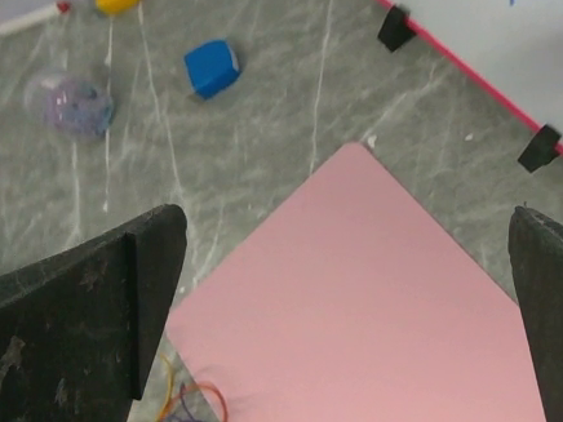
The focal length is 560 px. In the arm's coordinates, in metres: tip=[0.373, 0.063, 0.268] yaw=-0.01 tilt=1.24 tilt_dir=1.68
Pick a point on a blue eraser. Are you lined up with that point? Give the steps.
Blue eraser: pixel (209, 60)
Going straight down, the gripper lands at: (480, 305)
Error right in the image ≈ -0.221 m
Error up in the image ≈ 0.215 m
Image right, in the arm's axes = (cos(yaw), sin(yaw)) = (cos(-0.01), sin(-0.01)) = (1.000, -0.010)
Image up, in the arm's axes = (-sin(yaw), cos(yaw)) = (0.010, 1.000)
Move = error right × image right + error up × image up = -0.221 × (1.000, -0.010) + 0.215 × (0.010, 1.000) = (-0.219, 0.217) m
New position = tip + move = (0.373, 0.063) + (-0.219, 0.217) = (0.154, 0.280) m
Distance to move = √((-0.219)² + 0.217²) = 0.308 m
Lined up (within 0.02 m)? 0.308 ≥ 0.02, so no
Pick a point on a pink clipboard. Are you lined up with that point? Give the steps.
Pink clipboard: pixel (350, 328)
Going straight down, the gripper lands at: (480, 305)
Error right in the image ≈ -0.094 m
Error up in the image ≈ -0.014 m
Image right, in the arm's axes = (cos(yaw), sin(yaw)) = (cos(-0.01), sin(-0.01)) = (1.000, -0.010)
Image up, in the arm's axes = (-sin(yaw), cos(yaw)) = (0.010, 1.000)
Move = error right × image right + error up × image up = -0.094 × (1.000, -0.010) + (-0.014) × (0.010, 1.000) = (-0.094, -0.013) m
New position = tip + move = (0.373, 0.063) + (-0.094, -0.013) = (0.279, 0.050) m
Distance to move = √((-0.094)² + (-0.013)²) = 0.095 m
Lined up (within 0.02 m)? 0.095 ≥ 0.02, so no
